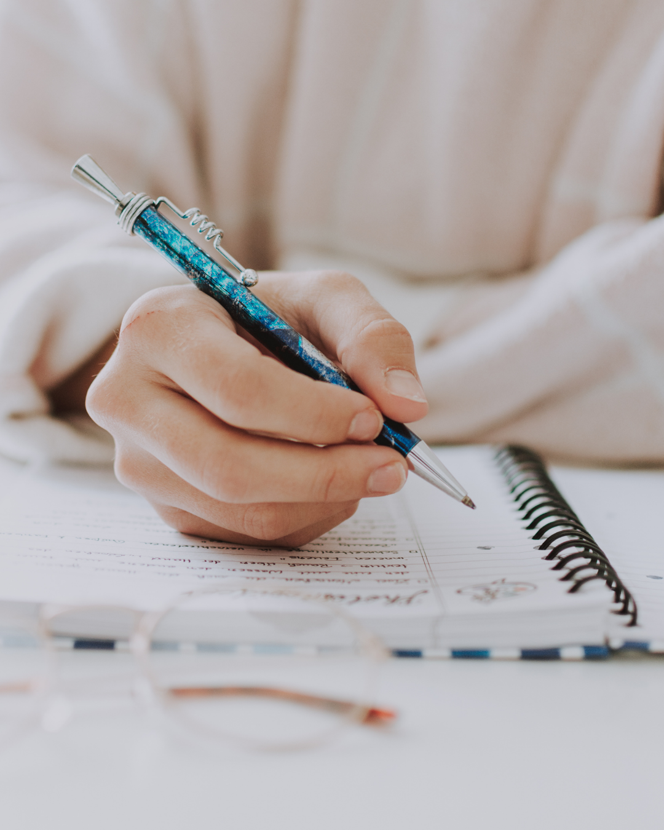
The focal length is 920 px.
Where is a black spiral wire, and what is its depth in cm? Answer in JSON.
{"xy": [559, 526], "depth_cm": 25.3}
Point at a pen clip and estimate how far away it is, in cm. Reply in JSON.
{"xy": [209, 237], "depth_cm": 24.7}
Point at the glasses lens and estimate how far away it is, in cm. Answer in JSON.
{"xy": [261, 667], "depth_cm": 20.0}
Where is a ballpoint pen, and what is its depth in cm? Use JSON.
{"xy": [247, 305], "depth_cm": 23.6}
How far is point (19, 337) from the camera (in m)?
0.294
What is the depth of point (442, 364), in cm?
34.0
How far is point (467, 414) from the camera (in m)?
0.342
